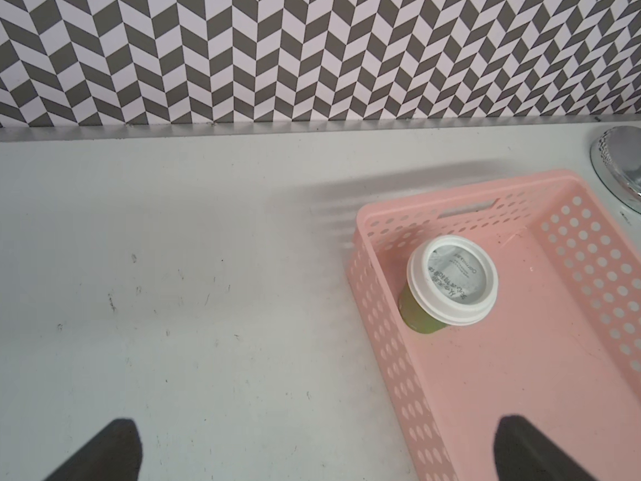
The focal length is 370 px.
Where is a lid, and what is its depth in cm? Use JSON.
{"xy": [453, 278], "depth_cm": 31.0}
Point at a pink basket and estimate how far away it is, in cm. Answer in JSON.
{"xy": [585, 354], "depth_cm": 36.9}
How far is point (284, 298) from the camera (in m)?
0.35
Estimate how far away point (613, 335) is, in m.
0.36
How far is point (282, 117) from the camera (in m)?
0.48
